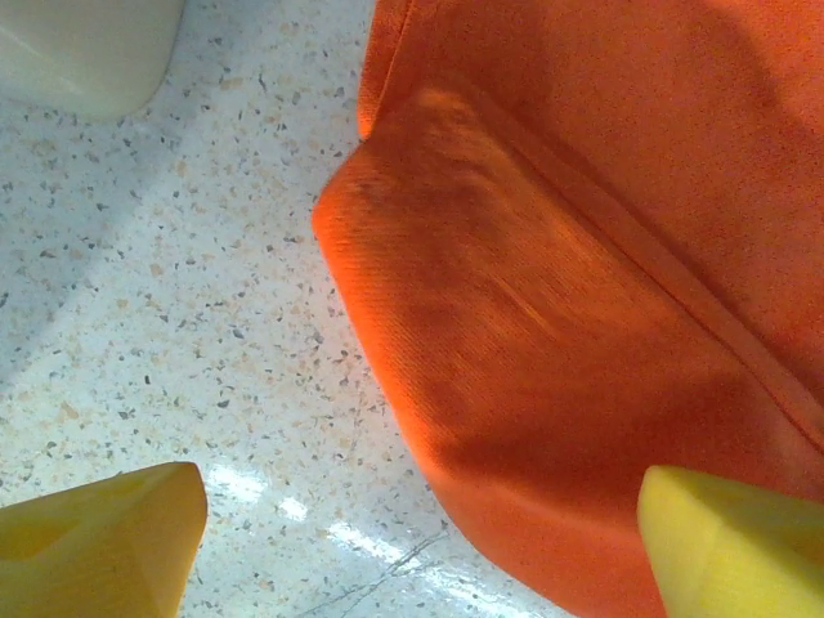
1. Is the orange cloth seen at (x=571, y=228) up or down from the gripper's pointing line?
up
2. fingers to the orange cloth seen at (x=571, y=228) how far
~0.100 metres
